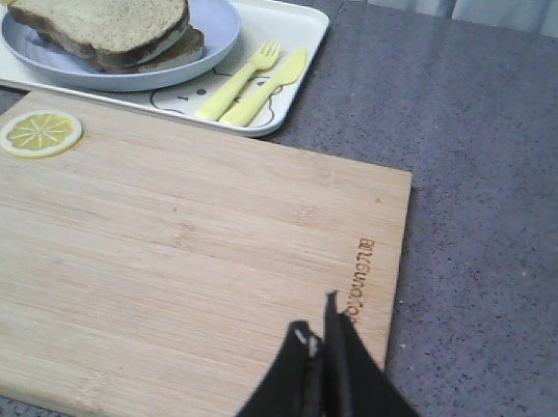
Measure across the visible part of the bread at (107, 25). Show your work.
Actual size ≈ 14.6 cm
Edge pixels: (28, 25), (188, 25)
Size in pixels = 188 − 28 = 160 px
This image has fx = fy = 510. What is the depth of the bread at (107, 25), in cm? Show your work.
Depth = focal length × actual size ÷ size in pixels = 510 × 14.6 ÷ 160 = 46.5 cm
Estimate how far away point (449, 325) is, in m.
0.329
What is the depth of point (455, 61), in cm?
59.4
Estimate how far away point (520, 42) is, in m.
0.648
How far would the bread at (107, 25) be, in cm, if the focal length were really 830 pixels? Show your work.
Depth = focal length × actual size ÷ size in pixels = 830 × 14.6 ÷ 160 = 75.7 cm
